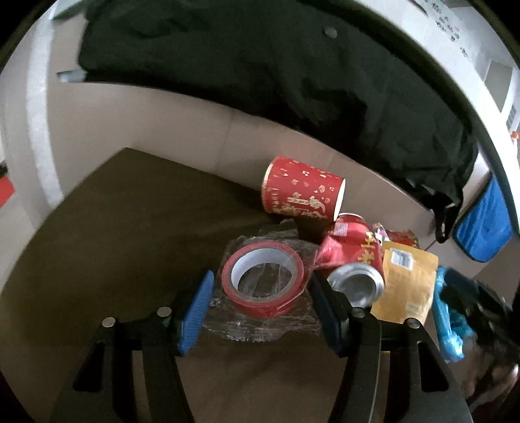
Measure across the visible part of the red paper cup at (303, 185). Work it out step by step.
Real span: about 5.9 cm
Edge pixels: (297, 216), (308, 165)
Apparent span = sqrt((308 - 297)^2 + (216 - 165)^2) = 52 px
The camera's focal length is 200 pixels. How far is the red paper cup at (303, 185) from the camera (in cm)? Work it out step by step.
Distance = focal length * real span / apparent span = 200 * 5.9 / 52 = 22.7 cm
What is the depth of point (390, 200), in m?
0.262
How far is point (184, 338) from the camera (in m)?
0.065
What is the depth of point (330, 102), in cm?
17.6
